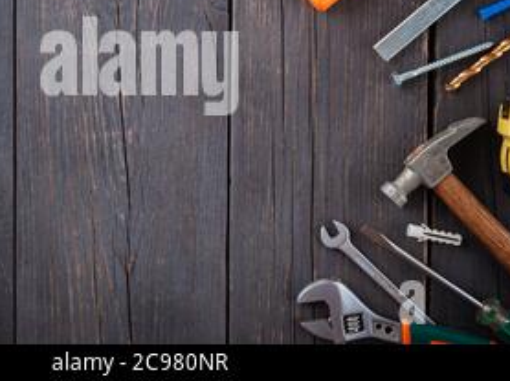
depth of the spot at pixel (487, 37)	102.4 centimeters
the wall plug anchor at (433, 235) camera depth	101.9 centimeters
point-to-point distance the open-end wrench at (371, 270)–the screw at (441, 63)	18.3 centimeters
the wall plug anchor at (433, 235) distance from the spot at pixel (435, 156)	7.6 centimeters
